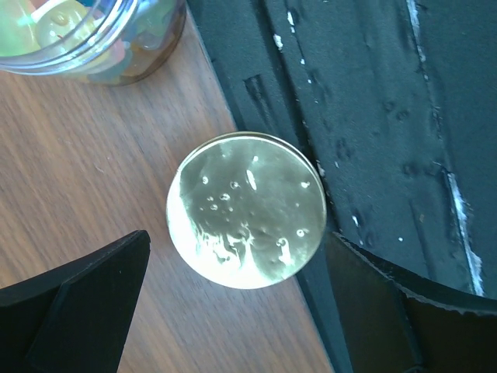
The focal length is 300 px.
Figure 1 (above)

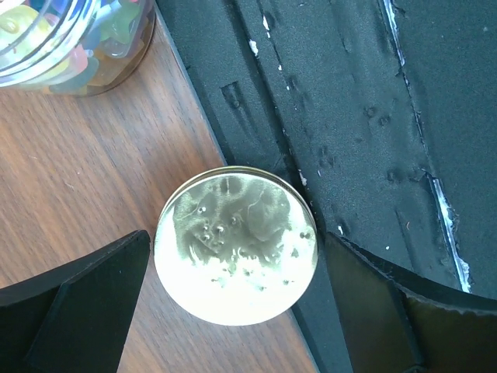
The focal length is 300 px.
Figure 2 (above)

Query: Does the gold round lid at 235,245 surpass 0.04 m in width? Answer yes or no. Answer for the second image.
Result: yes
